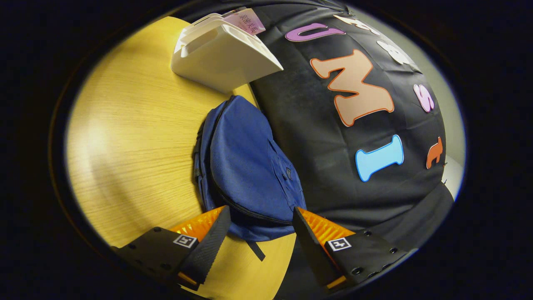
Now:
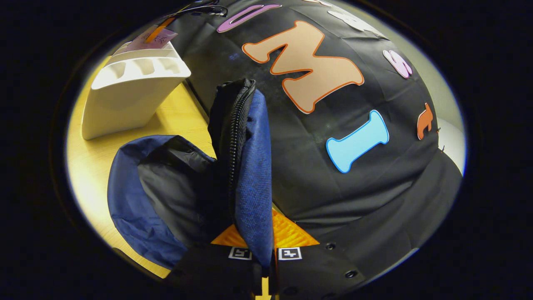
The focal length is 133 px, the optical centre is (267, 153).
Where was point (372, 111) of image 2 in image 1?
[394, 136]
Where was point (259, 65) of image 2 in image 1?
[320, 79]
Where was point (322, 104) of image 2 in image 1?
[359, 121]
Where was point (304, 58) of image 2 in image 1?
[354, 82]
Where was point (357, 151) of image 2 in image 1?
[377, 165]
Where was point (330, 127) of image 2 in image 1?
[361, 141]
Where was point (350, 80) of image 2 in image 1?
[384, 107]
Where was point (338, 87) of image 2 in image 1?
[374, 110]
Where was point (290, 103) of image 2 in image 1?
[336, 115]
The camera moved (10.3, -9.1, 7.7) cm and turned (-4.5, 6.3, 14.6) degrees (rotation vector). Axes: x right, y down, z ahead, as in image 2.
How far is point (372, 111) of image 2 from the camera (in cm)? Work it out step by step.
Match in image 1: (394, 136)
Lens distortion: too large to triangulate
Depth by eye ~ 38.2 cm
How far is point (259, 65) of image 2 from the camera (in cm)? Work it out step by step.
Match in image 1: (320, 79)
Lens distortion: too large to triangulate
Depth by eye ~ 36.7 cm
